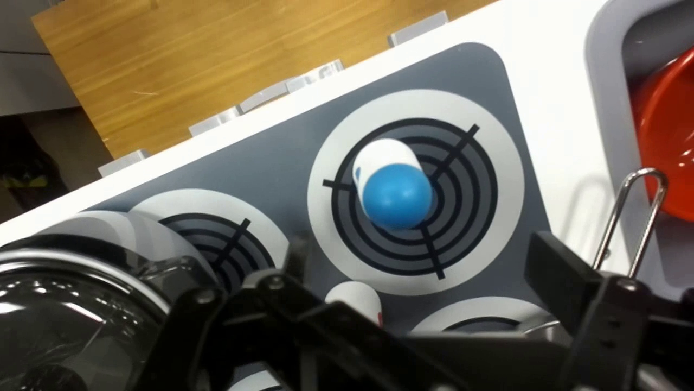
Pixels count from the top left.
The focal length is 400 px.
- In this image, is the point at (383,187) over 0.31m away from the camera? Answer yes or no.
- no
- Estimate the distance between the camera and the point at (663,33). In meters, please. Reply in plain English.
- The point at (663,33) has a depth from the camera of 0.248m.
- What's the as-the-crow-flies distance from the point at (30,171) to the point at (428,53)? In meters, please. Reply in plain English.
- The distance from the point at (30,171) to the point at (428,53) is 0.979m.
